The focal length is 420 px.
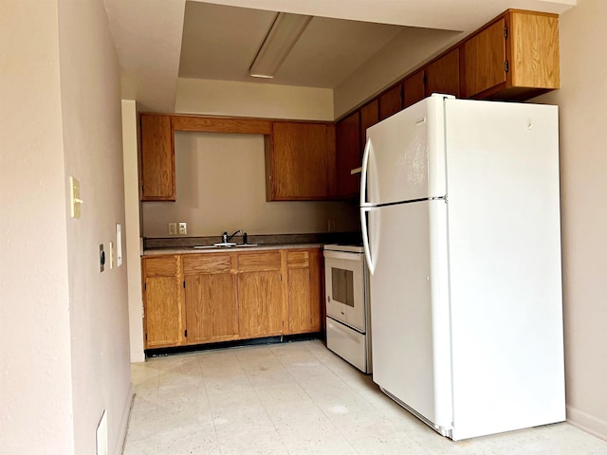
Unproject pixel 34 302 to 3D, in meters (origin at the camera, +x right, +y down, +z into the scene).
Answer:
(-0.67, 0.19, 1.05)

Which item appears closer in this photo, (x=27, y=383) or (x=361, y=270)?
(x=27, y=383)

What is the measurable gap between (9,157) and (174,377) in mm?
2372

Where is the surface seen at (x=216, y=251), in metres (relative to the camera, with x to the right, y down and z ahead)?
(-0.75, 0.21, 3.65)

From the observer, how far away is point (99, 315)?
1563mm

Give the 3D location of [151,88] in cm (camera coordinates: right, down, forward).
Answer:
(-111, -102, 309)

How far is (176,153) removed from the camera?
417cm

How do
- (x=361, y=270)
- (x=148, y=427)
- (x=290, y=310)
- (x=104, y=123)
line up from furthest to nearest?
(x=290, y=310) > (x=361, y=270) > (x=148, y=427) > (x=104, y=123)

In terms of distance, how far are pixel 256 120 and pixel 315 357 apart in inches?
91.9

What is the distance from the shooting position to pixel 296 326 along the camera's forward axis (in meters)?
3.86

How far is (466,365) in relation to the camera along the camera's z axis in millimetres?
2004

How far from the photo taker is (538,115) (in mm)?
2148

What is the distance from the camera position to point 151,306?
3488 mm

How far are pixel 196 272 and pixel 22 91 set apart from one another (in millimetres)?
2659

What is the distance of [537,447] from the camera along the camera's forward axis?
195 centimetres

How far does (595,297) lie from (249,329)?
2.59m

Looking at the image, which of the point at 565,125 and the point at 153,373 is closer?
the point at 565,125

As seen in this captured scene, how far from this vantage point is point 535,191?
214cm

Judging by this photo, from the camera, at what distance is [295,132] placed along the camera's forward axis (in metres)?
4.32

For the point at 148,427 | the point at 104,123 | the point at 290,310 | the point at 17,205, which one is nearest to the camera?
the point at 17,205

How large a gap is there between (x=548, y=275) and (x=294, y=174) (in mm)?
2656

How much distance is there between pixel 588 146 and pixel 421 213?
0.88 metres

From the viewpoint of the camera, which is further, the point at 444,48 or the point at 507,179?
the point at 444,48
